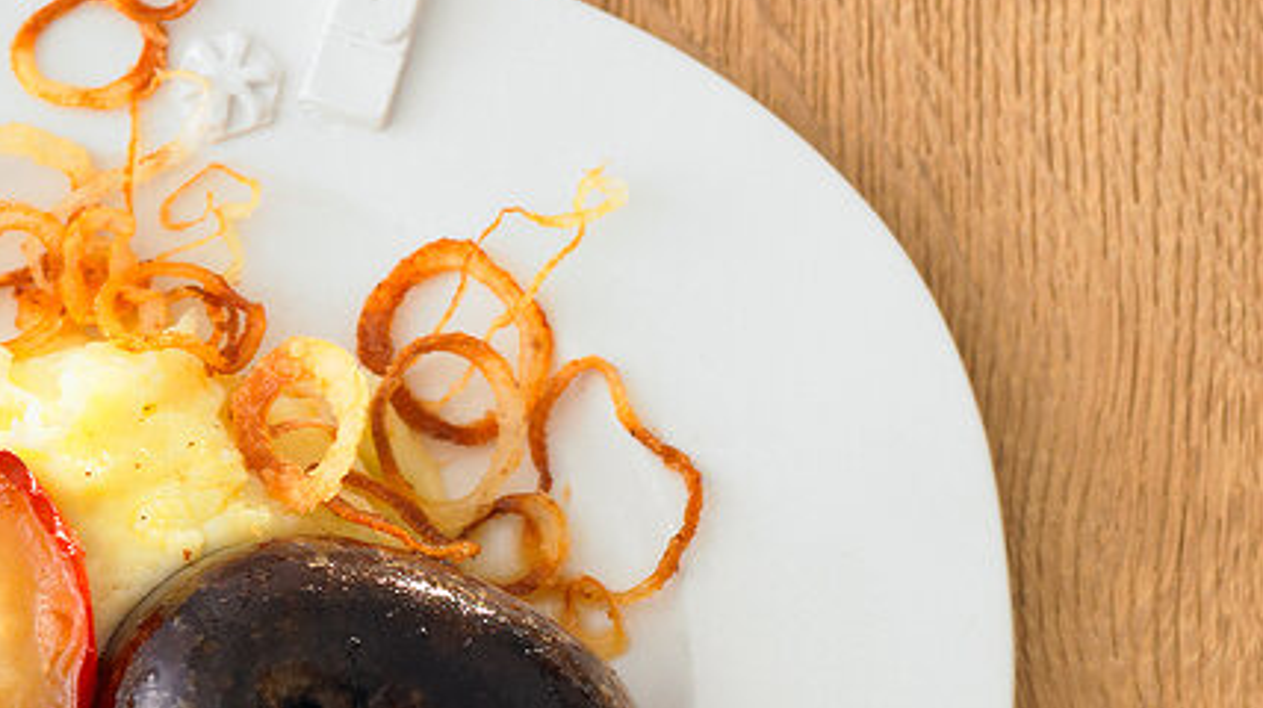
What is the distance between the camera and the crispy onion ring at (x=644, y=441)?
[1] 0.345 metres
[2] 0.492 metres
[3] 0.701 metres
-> 3
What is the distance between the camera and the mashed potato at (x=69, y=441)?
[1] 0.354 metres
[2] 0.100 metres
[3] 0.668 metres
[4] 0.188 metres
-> 3
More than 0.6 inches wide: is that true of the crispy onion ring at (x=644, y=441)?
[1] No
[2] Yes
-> 2
